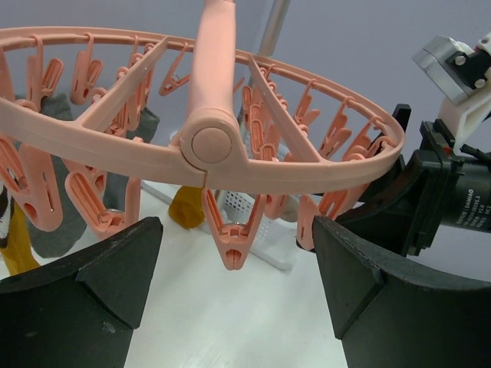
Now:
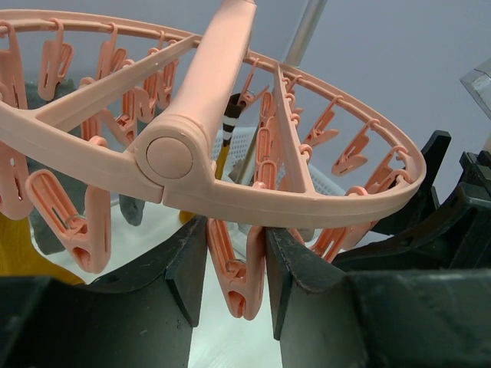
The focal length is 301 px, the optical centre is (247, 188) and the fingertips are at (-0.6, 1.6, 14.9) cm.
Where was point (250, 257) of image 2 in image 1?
[255, 220]
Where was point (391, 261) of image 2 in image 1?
[368, 221]
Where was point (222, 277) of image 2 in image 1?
[220, 240]
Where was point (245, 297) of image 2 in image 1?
[242, 252]
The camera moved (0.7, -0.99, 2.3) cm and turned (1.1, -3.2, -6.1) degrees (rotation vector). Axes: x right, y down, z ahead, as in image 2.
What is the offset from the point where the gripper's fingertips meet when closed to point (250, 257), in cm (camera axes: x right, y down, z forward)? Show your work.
In image 1: (255, 220)
Lens distortion: small
Without the rotation = (255, 220) rotated by (-1.1, 3.2, 6.1) degrees = (268, 228)
Shift in y = 228 - 257 = -29 px
Pixels from centre = 228 - 188 = 40 px
Depth = (focal length * move down - pixels from centre * move ahead) / shift = (301 * (-0.99) - 40 * 2.3) / (-29) = (-297.99 - 92) / (-29) = -389.99 / (-29) = 13.4 cm
Right of the camera = (x - centre x) * depth / focal length = (250 - 247) * 13.4 / 301 = 0.1 cm
Down from the camera = (y - centre y) * depth / focal length = (257 - 188) * 13.4 / 301 = 3.1 cm
Offset = (right, down, depth) - fingertips = (0.1, 3.1, 13.4) - (-0.6, 1.6, 14.9) = (0.7, 1.5, -1.5) cm
Between the fingers? yes
